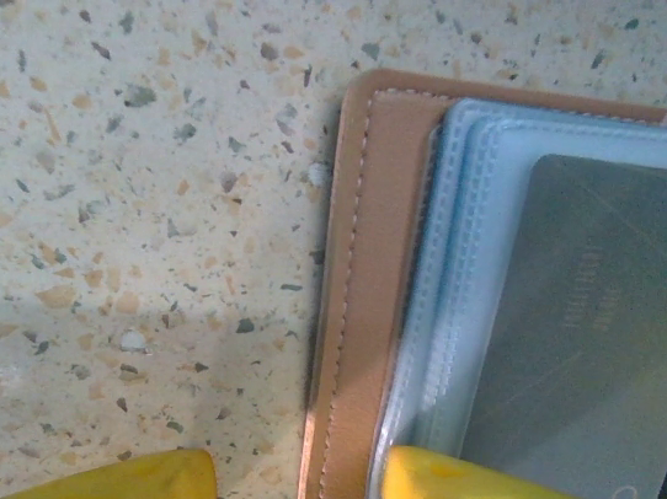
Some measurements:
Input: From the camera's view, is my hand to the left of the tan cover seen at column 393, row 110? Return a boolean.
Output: true
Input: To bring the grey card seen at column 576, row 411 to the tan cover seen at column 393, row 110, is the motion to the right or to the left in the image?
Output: left
